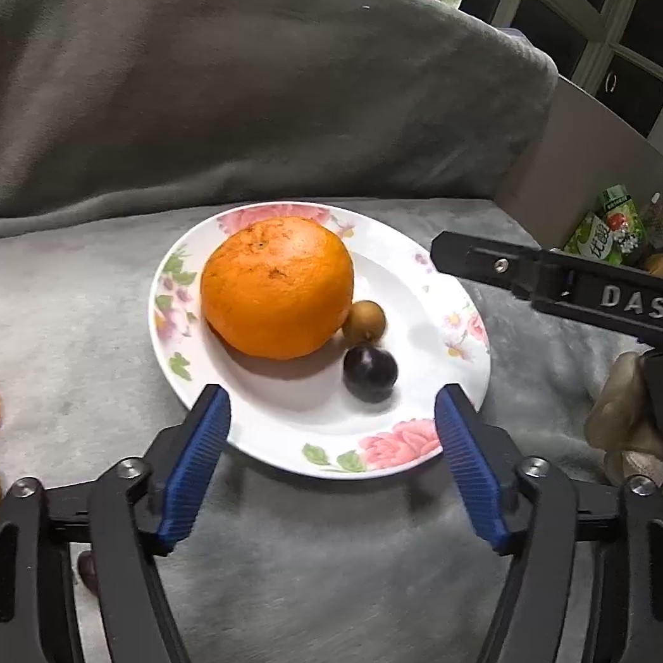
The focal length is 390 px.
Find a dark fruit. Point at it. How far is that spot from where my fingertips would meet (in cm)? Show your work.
Where the fingertips would meet: at (332, 391), depth ≈ 13.1 cm
Dark fruit: at (370, 367), depth ≈ 17.8 cm
Forward = object depth - fingertip depth = 17.8 - 13.1 = 4.7 cm
Right of the fingertips ≈ 1.7 cm
Down from the fingertips ≈ 0.1 cm
Straight-line distance = sqrt(forward^2 + right^2 + down^2) = sqrt(4.7^2 + 1.7^2 + 0.1^2) = 5.0 cm
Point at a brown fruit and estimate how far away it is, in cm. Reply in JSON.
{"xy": [366, 321], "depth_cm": 19.8}
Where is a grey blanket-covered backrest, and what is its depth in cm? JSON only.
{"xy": [92, 67], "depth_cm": 16.7}
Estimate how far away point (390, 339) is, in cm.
22.0
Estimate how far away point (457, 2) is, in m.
0.393
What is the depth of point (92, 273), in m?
0.199
